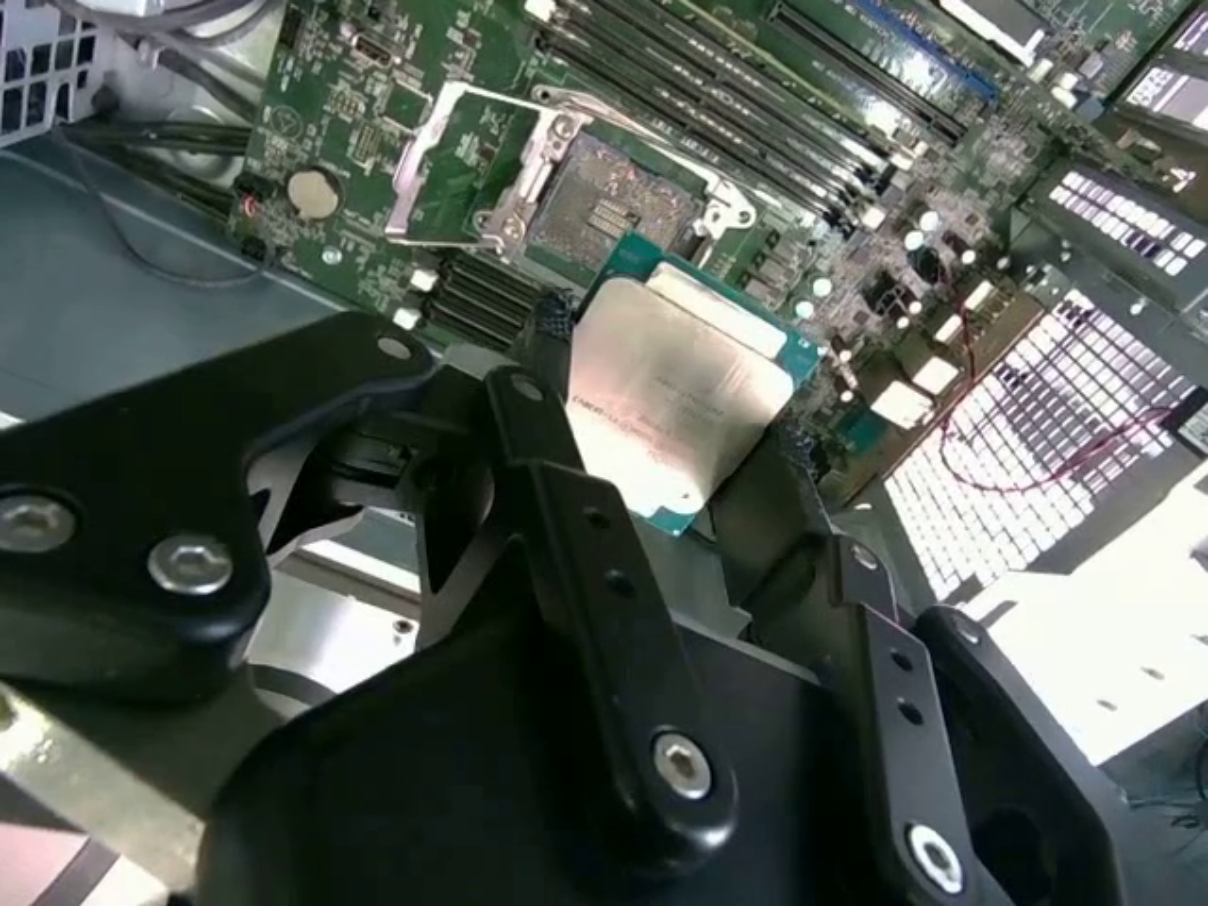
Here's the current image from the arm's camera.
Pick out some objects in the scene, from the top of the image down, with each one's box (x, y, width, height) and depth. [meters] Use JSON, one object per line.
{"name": "green motherboard", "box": [230, 0, 957, 464], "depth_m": 0.296}
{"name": "black RAM slot", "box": [581, 0, 306, 183], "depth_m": 0.281}
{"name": "black RAM slot", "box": [768, 2, 198, 143], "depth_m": 0.282}
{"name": "black RAM slot", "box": [574, 4, 285, 200], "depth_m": 0.293}
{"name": "black RAM slot", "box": [547, 26, 289, 191], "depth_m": 0.274}
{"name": "black cable", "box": [159, 49, 98, 74], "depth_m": 0.295}
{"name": "black cable", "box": [62, 121, 189, 36], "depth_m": 0.305}

